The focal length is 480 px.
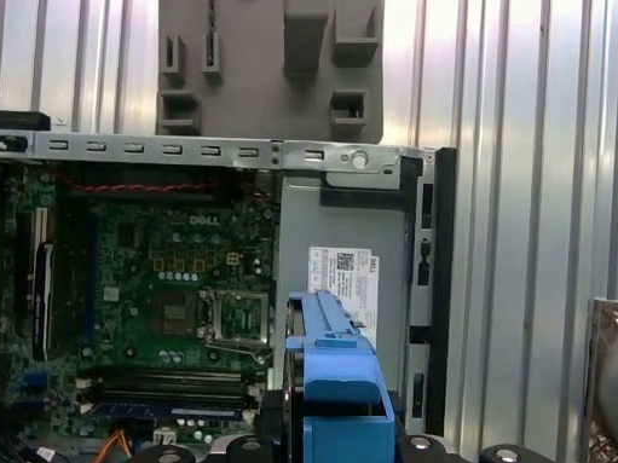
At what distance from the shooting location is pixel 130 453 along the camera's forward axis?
39.0 cm

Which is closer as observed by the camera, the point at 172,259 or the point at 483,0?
the point at 172,259

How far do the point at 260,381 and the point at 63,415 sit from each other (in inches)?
7.11

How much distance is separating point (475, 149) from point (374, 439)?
39.6 centimetres

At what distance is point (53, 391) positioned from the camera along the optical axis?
0.42m

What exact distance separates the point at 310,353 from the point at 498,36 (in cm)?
43.7

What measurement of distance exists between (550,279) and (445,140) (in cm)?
16.6

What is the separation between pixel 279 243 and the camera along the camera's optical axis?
0.29 m

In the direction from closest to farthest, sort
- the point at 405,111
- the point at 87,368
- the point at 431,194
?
the point at 431,194, the point at 87,368, the point at 405,111

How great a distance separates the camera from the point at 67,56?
444 mm

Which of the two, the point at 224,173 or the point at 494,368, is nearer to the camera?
the point at 224,173

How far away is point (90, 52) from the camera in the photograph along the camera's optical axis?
445mm

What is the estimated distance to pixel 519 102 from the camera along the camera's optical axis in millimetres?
461

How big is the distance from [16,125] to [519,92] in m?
0.43

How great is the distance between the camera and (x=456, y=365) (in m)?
0.46

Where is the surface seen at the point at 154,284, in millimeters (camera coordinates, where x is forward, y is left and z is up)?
(428, 139, -48)

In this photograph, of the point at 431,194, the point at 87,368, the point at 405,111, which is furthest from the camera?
the point at 405,111

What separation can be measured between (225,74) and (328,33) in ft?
0.34

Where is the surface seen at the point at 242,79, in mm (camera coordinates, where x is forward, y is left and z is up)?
(444, 62, 142)

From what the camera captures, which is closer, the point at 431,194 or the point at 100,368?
the point at 431,194

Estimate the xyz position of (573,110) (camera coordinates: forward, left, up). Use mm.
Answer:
(464, -254, 116)

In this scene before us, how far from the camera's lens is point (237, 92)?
17.46 inches

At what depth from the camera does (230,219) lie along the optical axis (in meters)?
0.43
